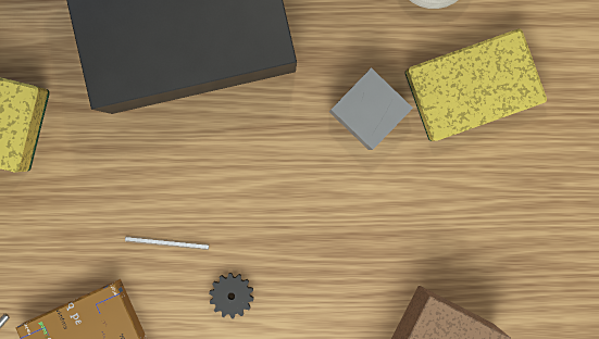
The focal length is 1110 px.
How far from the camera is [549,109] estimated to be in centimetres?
81.7

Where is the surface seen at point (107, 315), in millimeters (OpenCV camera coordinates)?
(-137, 104, 788)

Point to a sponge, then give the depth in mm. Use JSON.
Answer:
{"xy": [475, 85], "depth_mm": 788}

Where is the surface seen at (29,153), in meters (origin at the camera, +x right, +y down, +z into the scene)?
(-0.195, -0.011, 0.796)

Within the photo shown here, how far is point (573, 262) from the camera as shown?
81.9 centimetres

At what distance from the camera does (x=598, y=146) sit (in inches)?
32.20

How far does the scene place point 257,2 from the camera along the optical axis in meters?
0.723

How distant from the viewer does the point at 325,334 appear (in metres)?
0.817

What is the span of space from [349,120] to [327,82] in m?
0.052

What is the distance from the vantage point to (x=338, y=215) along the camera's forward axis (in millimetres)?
816

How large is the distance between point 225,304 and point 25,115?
19.7cm

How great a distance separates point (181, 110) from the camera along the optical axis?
813 millimetres

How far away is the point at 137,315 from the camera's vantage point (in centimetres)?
81.5
